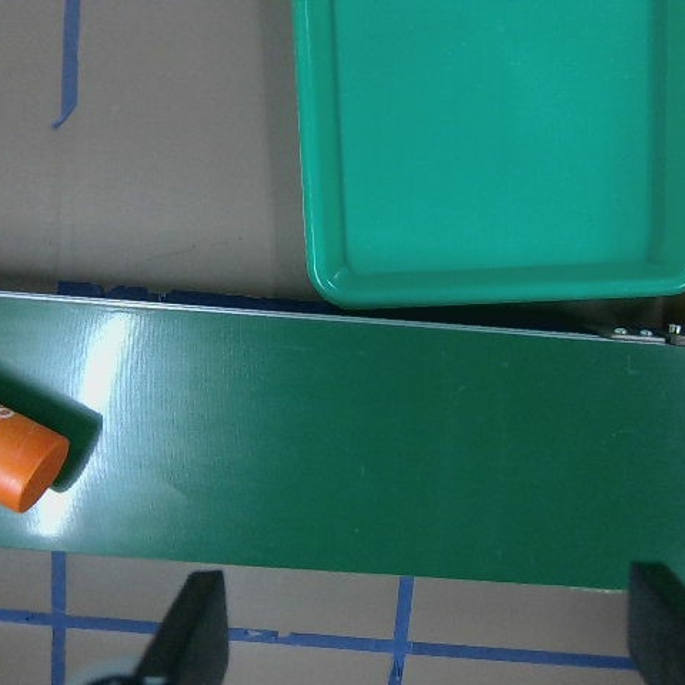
Tell me the distance from the camera to the green tray at pixel (505, 150).
~422 mm.
Measure the sideways offset of the green tray at pixel (505, 150) from the jaws.
71 mm right.
